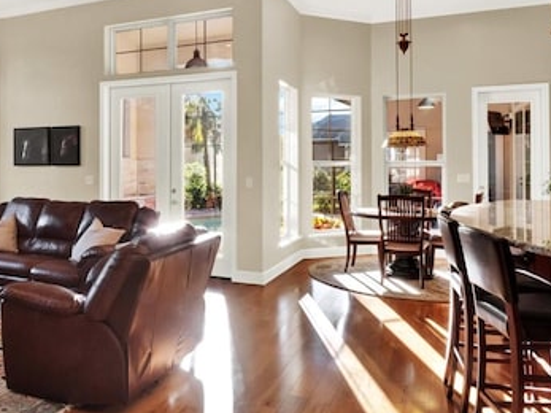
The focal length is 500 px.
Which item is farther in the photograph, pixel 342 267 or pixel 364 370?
pixel 342 267

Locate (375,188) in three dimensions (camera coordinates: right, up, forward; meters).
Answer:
(1.42, 0.29, 7.63)

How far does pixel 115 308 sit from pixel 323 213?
5060mm

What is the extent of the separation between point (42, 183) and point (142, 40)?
7.74 feet

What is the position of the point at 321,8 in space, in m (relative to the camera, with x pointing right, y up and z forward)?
(0.62, 2.75, 6.89)

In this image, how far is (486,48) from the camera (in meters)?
7.19

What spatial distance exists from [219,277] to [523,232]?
390cm

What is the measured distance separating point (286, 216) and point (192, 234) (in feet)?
11.7

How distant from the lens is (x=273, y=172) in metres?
5.82

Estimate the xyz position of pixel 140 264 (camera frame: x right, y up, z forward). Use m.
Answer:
(-0.70, -0.29, 2.53)

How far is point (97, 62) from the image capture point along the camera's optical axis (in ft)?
19.6

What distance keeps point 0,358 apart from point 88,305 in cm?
121

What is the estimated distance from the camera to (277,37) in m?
5.86

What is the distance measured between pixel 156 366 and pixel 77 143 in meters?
4.11

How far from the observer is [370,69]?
7.55 meters

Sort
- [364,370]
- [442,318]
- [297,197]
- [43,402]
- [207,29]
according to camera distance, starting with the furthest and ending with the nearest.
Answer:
[297,197]
[207,29]
[442,318]
[364,370]
[43,402]

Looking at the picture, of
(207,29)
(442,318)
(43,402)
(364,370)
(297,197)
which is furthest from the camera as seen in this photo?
(297,197)

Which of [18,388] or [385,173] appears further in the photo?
[385,173]

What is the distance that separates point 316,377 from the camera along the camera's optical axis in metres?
3.22

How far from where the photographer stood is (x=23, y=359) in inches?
105

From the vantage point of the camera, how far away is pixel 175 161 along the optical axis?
5.80 meters

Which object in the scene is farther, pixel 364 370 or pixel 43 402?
pixel 364 370

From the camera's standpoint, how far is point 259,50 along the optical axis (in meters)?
5.32
